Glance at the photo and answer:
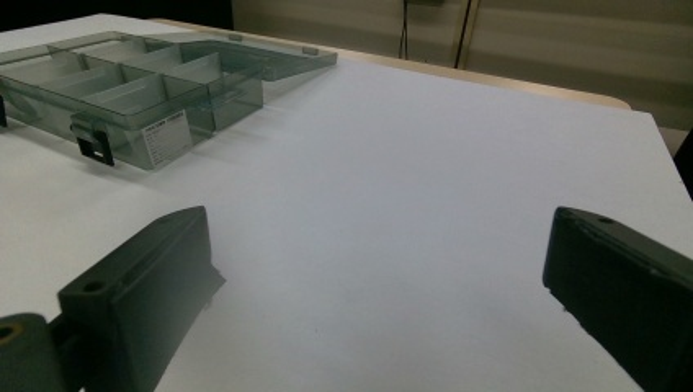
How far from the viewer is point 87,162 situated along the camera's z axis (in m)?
0.24

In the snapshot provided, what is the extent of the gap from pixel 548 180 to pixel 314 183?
159mm

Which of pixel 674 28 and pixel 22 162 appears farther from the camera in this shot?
pixel 674 28

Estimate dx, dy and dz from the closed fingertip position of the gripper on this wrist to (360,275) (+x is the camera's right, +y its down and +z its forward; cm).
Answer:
(-0.2, 3.2, 6.1)

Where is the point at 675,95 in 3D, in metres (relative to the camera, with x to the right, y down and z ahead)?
(1.168, -0.354, 1.251)

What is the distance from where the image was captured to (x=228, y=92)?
0.891 ft

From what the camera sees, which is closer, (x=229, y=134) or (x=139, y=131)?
(x=139, y=131)

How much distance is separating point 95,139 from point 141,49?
0.17m

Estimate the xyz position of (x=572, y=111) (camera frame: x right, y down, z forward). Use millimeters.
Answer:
(214, -79, 332)

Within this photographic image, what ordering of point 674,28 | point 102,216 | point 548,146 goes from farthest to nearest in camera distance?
1. point 674,28
2. point 548,146
3. point 102,216

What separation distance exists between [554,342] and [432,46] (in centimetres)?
149.1

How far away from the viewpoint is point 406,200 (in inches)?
8.69

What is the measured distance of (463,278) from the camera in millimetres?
173

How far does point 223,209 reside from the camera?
0.684ft

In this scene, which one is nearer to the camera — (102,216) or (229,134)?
(102,216)

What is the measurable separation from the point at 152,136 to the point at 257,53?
25.8 centimetres

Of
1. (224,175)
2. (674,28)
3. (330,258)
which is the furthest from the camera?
(674,28)

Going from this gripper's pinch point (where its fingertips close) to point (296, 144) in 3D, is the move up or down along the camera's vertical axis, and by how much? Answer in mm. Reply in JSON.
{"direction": "up", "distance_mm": 45}

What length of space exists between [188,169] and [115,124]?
0.05 meters

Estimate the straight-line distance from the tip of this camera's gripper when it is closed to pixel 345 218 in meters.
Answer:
0.09

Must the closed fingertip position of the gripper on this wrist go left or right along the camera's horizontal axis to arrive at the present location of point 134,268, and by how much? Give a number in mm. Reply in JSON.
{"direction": "left", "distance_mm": 47}

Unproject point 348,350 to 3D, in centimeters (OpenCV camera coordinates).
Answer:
(0.1, 6.2, 14.3)

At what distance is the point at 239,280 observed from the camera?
169 millimetres

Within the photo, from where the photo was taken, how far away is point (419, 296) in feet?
0.54

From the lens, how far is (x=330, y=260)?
180 mm

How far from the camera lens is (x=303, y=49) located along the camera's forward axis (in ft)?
1.47

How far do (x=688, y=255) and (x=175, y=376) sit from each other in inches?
10.08
